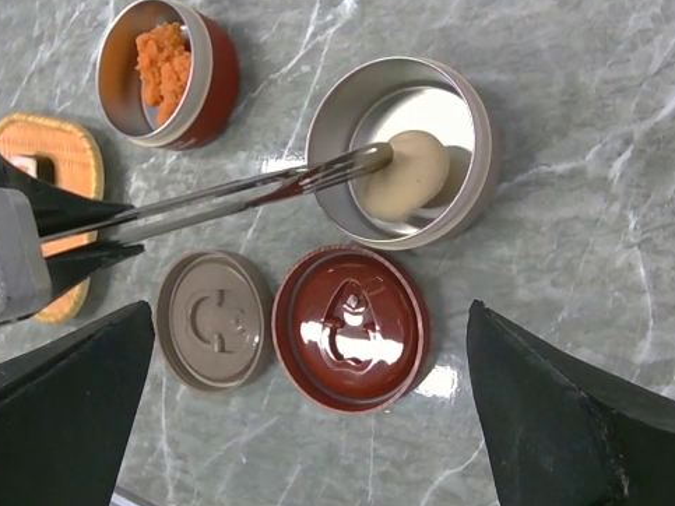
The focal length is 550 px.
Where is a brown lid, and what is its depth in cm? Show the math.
Pixel: (214, 299)
Edge pixels: (213, 252), (213, 390)
Span in the image = 390 − 252 = 138 px
Physical span ≈ 11.5 cm
Depth = focal length × physical span ÷ span in the image = 550 × 11.5 ÷ 138 = 45.8 cm
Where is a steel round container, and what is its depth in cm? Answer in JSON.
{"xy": [201, 112], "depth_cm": 41.7}
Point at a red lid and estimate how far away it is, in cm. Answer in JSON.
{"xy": [351, 324], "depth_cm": 38.8}
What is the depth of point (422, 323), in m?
0.354
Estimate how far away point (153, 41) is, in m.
0.434
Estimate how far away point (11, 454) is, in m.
0.084
